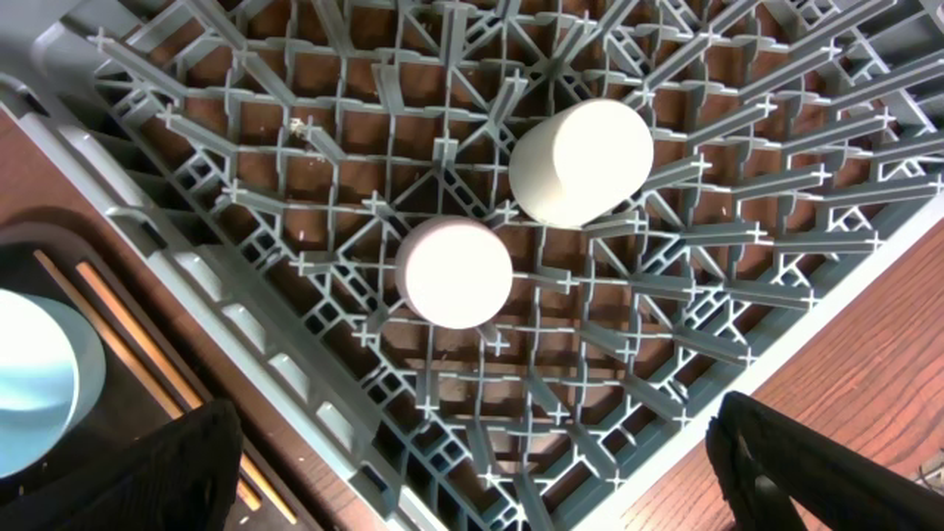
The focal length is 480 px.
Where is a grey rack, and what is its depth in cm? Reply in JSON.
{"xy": [693, 241], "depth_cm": 34.5}
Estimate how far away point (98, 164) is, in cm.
26.3
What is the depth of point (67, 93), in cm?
29.7
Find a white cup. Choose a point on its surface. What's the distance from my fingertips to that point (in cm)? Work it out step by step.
Where the fingertips would meet: pixel (466, 439), depth ≈ 9.5 cm
White cup: pixel (581, 157), depth ≈ 25.8 cm
Forward = object depth − fingertip depth = 25.8 − 9.5 = 16.3 cm
Right of the fingertips ≈ 6.2 cm
Down from the fingertips ≈ -9.2 cm
Straight-line distance = √(forward² + right² + down²) = √(16.3² + 6.2² + (-9.2)²) = 19.7 cm
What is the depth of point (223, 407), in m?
0.091
